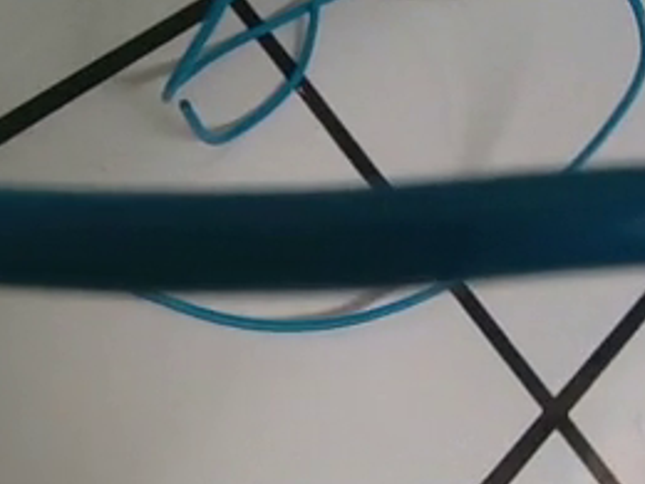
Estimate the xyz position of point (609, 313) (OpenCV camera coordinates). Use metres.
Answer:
(0.057, 0.014, 0.202)

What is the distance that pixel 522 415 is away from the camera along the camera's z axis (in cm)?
18.6

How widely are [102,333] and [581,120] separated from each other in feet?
0.380

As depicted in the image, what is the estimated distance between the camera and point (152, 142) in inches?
6.57

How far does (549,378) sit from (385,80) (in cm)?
6.5

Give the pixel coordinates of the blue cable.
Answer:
(274, 234)

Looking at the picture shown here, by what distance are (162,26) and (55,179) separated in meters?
0.036

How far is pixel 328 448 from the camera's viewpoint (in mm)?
167

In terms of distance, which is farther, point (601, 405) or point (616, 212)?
point (601, 405)

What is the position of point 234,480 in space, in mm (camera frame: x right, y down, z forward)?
(-14, 38, 158)

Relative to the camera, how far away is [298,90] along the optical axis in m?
0.184

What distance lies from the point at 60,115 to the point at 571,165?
107mm

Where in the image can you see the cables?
(328, 227)

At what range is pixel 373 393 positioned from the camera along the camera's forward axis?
0.173 meters

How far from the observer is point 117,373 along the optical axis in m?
0.154

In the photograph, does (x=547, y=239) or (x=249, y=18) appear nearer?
(x=547, y=239)

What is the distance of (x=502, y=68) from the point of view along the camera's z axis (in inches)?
8.20

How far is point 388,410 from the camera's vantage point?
0.174m
